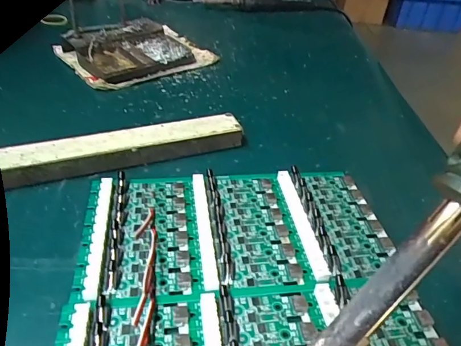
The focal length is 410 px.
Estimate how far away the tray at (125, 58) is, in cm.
46.4
